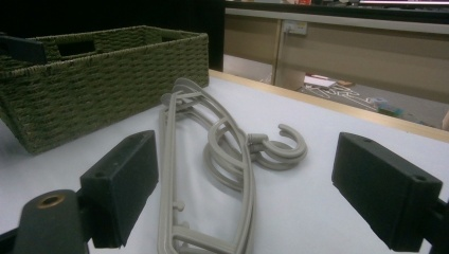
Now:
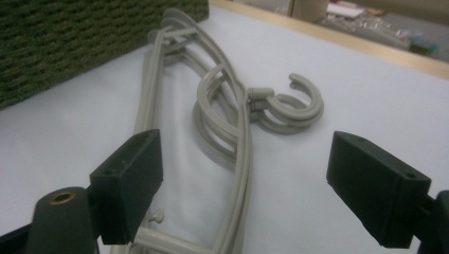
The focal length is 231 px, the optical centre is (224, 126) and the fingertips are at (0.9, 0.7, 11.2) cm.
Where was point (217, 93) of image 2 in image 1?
[222, 140]
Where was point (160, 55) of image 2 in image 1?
[175, 111]
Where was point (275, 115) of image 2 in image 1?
[270, 155]
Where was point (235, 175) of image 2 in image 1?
[244, 195]
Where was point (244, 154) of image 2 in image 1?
[249, 180]
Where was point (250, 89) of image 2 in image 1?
[249, 134]
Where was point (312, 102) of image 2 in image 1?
[298, 144]
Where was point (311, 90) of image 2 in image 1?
[296, 136]
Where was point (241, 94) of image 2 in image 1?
[243, 138]
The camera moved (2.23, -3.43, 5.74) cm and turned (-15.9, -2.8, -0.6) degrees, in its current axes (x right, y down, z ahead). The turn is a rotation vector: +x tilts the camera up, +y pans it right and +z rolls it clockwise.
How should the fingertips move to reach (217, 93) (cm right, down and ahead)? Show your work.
In image 1: (222, 140)
Lens distortion: small
With the camera's turn undone = (222, 140) rotated by (15.9, 2.8, 0.6) degrees = (234, 75)
Shift in y = 75 - 93 = -18 px
Pixels from centre = 75 - 126 = -51 px
Depth = (focal length * move down - pixels from centre * move ahead) / shift = (231 * (-3.43) - (-51) * 5.74) / (-18) = (-792.33 - (-292.74)) / (-18) = -499.59 / (-18) = 27.8 cm
Right of the camera = (x - centre x) * depth / focal length = (217 - 224) * 27.8 / 231 = -0.8 cm
Down from the camera = (y - centre y) * depth / focal length = (93 - 126) * 27.8 / 231 = -4.0 cm
Offset = (right, down, depth) - fingertips = (-0.8, -4.0, 27.8) - (0.9, 0.7, 11.2) = (-1.7, -4.7, 16.6) cm
If I closed now, would that point be between the fingertips? no
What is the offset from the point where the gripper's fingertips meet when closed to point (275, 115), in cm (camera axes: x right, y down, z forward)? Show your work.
In image 1: (270, 155)
Lens distortion: small
With the camera's turn undone = (270, 155) rotated by (15.9, 2.8, 0.6) degrees = (282, 91)
Shift in y = 91 - 115 = -24 px
Pixels from centre = 91 - 126 = -35 px
Depth = (focal length * move down - pixels from centre * move ahead) / shift = (231 * (-3.43) - (-35) * 5.74) / (-24) = (-792.33 - (-200.9)) / (-24) = -591.43 / (-24) = 24.6 cm
Right of the camera = (x - centre x) * depth / focal length = (275 - 224) * 24.6 / 231 = 5.4 cm
Down from the camera = (y - centre y) * depth / focal length = (115 - 126) * 24.6 / 231 = -1.2 cm
Offset = (right, down, depth) - fingertips = (5.4, -1.2, 24.6) - (0.9, 0.7, 11.2) = (4.5, -1.9, 13.4) cm
If I closed now, would that point be between the fingertips? no
